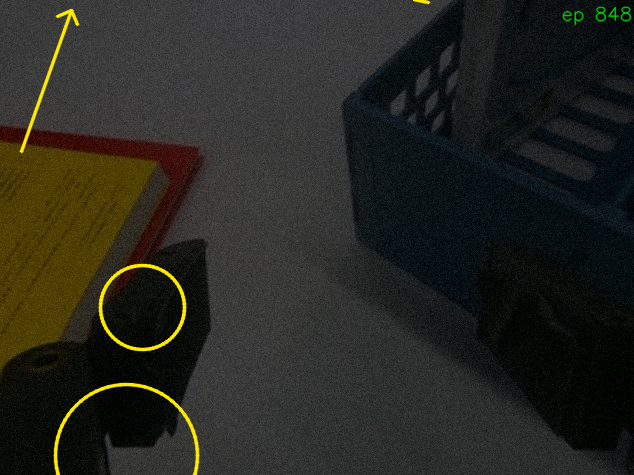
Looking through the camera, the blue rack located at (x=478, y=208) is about fourteen centimetres away.
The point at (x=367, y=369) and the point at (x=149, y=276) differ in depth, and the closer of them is the point at (x=149, y=276).
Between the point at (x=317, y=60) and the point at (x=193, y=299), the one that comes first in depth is the point at (x=193, y=299).
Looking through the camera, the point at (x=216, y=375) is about nineteen centimetres away.
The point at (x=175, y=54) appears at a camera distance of thirty-three centimetres.
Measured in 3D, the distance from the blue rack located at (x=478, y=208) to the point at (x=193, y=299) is nine centimetres.
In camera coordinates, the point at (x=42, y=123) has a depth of thirty centimetres.
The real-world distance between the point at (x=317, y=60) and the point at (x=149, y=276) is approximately twenty-six centimetres.
